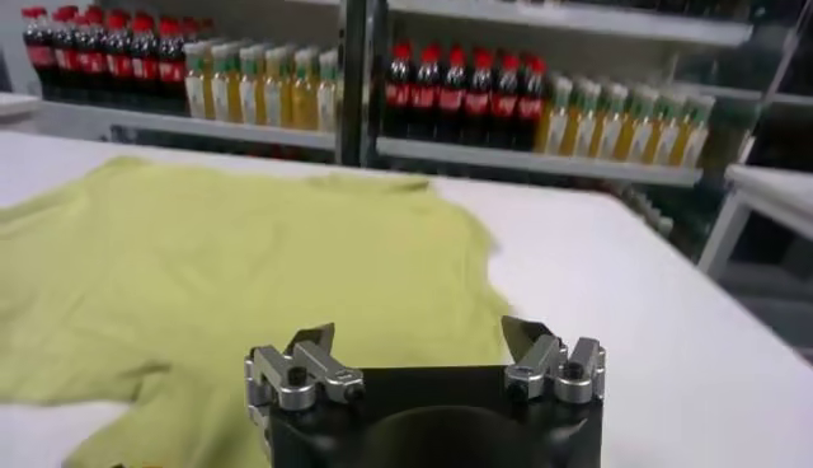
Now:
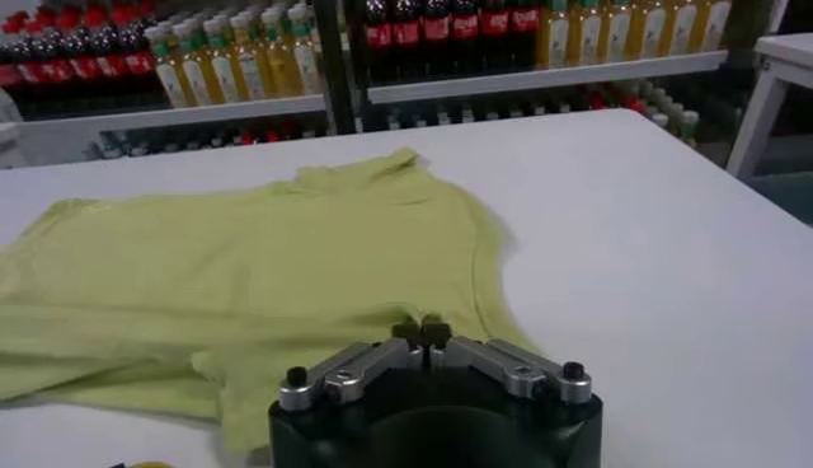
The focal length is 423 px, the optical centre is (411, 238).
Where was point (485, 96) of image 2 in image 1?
[484, 168]
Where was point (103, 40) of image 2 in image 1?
[143, 45]
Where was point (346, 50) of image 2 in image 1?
[365, 100]
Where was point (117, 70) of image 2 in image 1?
[148, 73]
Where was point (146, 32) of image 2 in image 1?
[185, 47]
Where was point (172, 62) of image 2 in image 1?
[201, 77]
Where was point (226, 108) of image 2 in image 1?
[242, 128]
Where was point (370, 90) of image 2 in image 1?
[379, 141]
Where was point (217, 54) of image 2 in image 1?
[246, 79]
